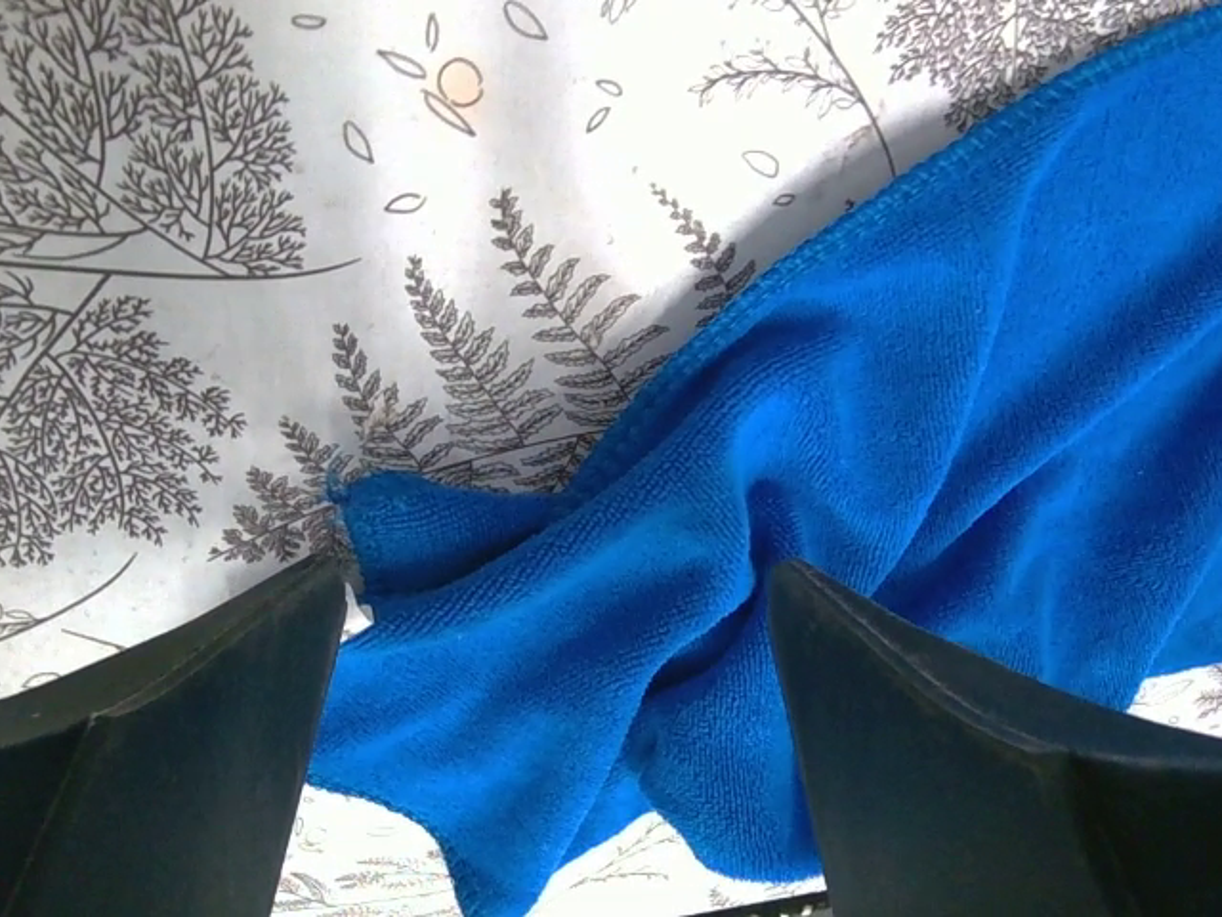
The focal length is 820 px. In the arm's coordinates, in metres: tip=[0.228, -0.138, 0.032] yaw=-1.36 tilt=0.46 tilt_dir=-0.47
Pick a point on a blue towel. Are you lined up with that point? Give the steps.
Blue towel: at (1018, 409)
Where the gripper would land: (533, 529)
Offset right in the image ≈ 0.126 m
Offset up in the image ≈ 0.004 m
Image right, in the arm's axes = (cos(yaw), sin(yaw)) = (cos(-1.36), sin(-1.36)) = (0.209, -0.978)
Image up, in the arm's axes = (-sin(yaw), cos(yaw)) = (0.978, 0.209)
Move = offset right · image right + offset up · image up = 0.126 · (0.209, -0.978) + 0.004 · (0.978, 0.209) = (0.030, -0.122) m
Goal = tip + move = (0.228, -0.138) + (0.030, -0.122) = (0.258, -0.260) m
Distance to move = √(0.030² + (-0.122)²) = 0.126 m
Lined up (within 0.02 m)? 0.126 ≥ 0.02, so no
